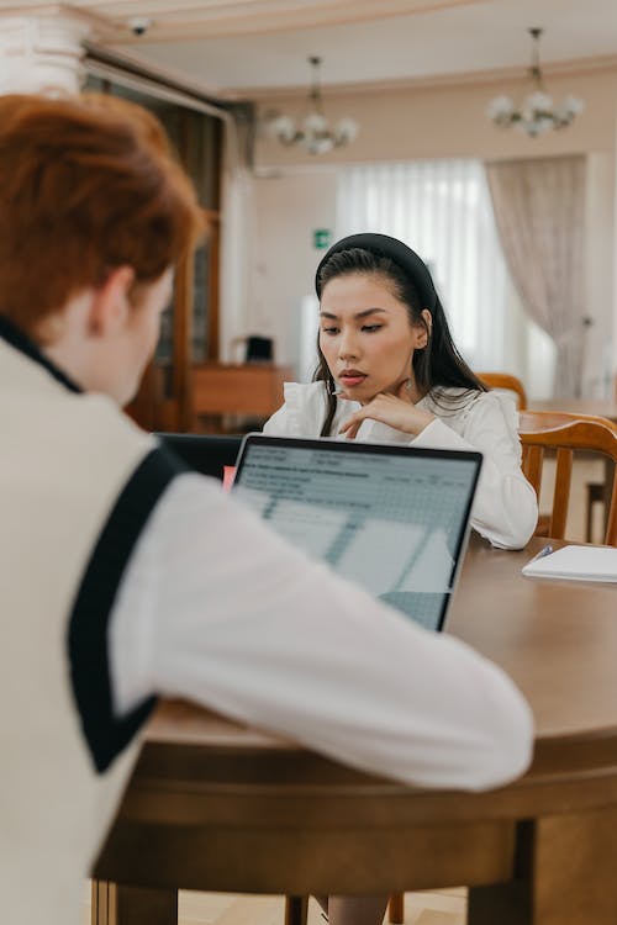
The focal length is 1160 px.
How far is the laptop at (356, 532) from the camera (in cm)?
112.1
